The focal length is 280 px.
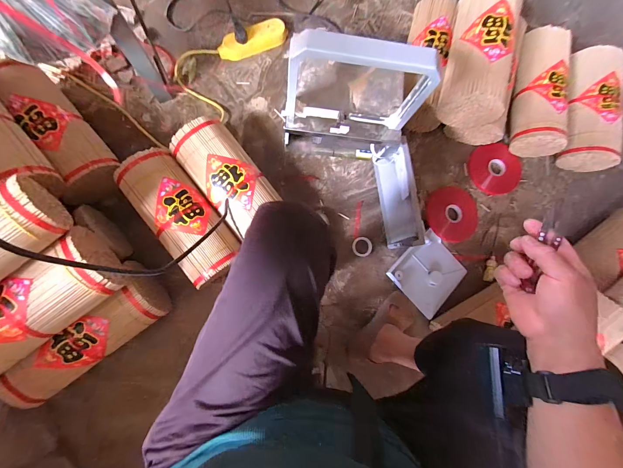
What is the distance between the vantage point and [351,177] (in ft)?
2.58

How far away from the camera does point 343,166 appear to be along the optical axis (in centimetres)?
78.6

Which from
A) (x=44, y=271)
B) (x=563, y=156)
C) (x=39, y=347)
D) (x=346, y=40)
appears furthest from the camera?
(x=563, y=156)

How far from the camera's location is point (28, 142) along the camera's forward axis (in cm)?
55.6

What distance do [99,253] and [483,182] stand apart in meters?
1.01

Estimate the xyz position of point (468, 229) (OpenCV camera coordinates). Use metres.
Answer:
(0.453, -0.012, 0.810)

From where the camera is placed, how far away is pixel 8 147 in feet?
1.73

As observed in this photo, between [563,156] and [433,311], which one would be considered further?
[563,156]

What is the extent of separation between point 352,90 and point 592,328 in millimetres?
567

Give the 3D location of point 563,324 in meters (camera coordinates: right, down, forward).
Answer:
(0.233, 0.083, 0.260)

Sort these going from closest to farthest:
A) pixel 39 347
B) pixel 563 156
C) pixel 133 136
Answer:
pixel 39 347 → pixel 133 136 → pixel 563 156

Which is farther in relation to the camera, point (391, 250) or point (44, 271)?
point (391, 250)

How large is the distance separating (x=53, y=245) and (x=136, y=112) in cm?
45.5

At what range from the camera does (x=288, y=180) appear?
74.8 cm

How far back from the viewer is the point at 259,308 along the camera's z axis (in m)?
0.28

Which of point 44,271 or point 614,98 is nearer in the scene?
point 44,271

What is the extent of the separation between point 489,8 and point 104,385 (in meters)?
1.26

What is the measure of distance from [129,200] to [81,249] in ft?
0.48

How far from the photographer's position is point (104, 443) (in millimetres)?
666

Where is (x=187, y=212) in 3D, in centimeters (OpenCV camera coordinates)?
(-27.1, -4.6, 61.6)

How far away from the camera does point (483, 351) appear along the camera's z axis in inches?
12.13

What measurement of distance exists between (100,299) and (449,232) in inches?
33.17

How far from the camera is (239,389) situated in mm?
293
